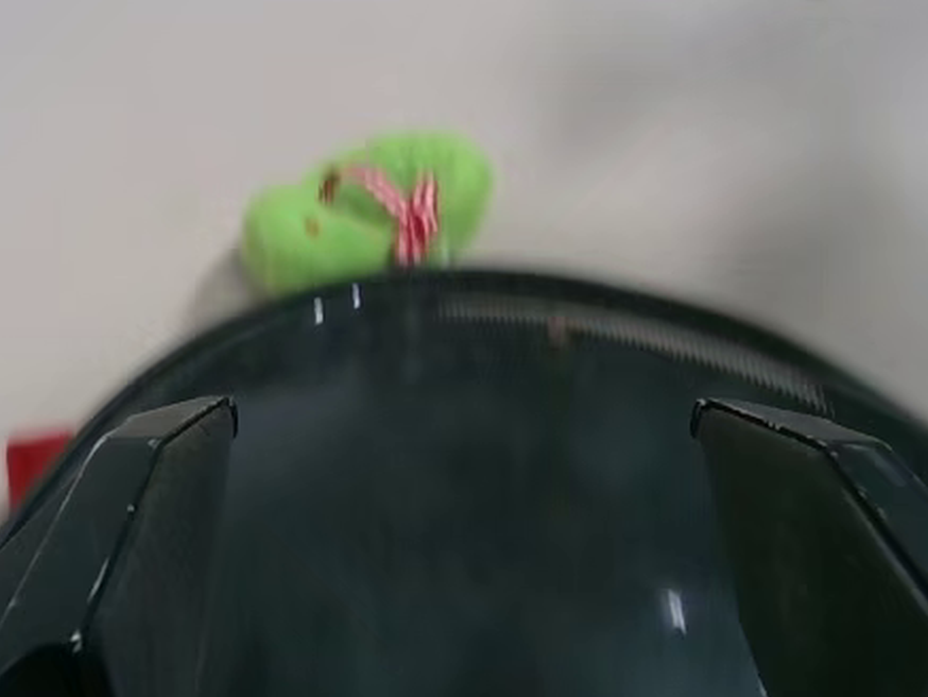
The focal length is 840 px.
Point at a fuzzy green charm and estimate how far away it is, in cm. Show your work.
Location: (353, 222)
Edges: (246, 229), (490, 186)
Size in the image = sqrt((490 - 246)**2 + (229 - 186)**2) = 248 px
Physical size ~ 6.6 cm
Depth = focal length * physical size / size in the image = 840 * 6.6 / 248 = 22.4 cm
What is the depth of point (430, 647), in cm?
14.9
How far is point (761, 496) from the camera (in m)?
0.09
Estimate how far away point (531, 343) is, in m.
0.19
